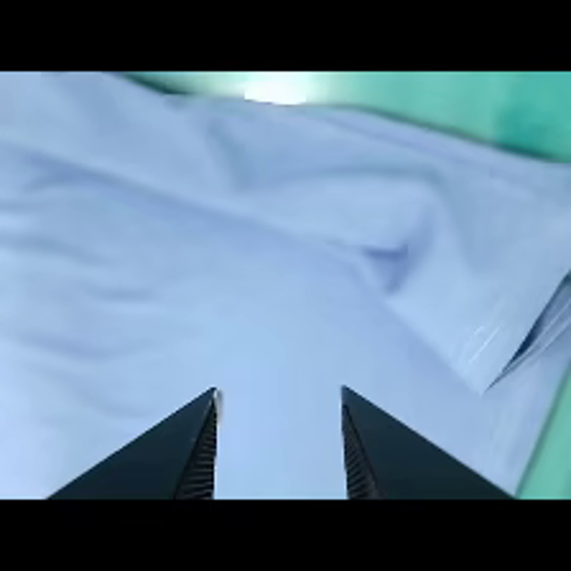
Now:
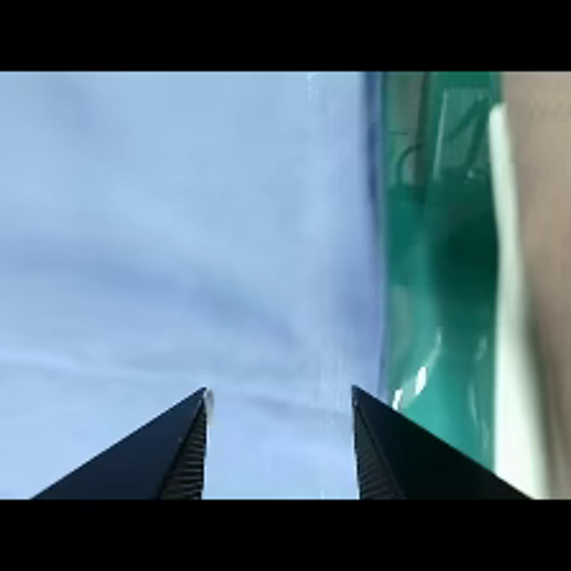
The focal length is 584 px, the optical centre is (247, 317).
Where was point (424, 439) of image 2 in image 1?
on the gripper
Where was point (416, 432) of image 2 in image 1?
on the gripper
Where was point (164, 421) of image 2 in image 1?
on the gripper
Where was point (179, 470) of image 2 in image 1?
on the gripper
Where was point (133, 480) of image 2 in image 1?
on the gripper
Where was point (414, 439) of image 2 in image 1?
on the gripper
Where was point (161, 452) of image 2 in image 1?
on the gripper
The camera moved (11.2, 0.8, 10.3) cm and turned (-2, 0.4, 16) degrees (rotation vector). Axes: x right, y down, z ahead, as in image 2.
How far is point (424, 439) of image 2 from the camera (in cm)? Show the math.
Same point in image 1: it moves with the camera, so can't triangulate
Depth by eye ≈ 13.2 cm
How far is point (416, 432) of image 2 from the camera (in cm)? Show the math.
Same point in image 1: it moves with the camera, so can't triangulate
Depth by eye ≈ 13.7 cm
